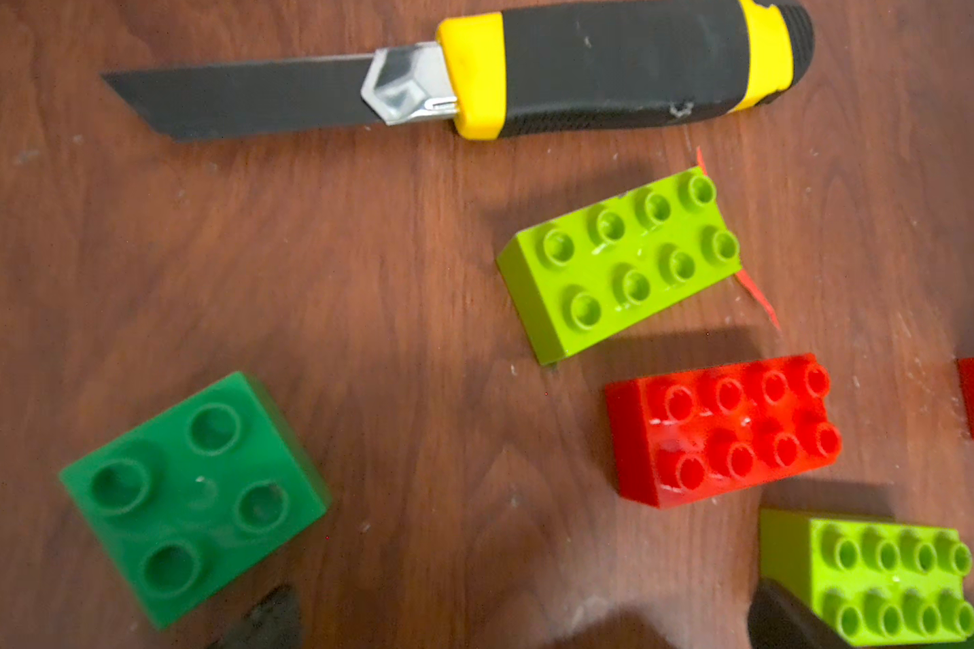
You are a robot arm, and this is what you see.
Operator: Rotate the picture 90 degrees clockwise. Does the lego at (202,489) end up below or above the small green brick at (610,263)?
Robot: above
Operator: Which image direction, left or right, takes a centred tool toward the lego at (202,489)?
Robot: left
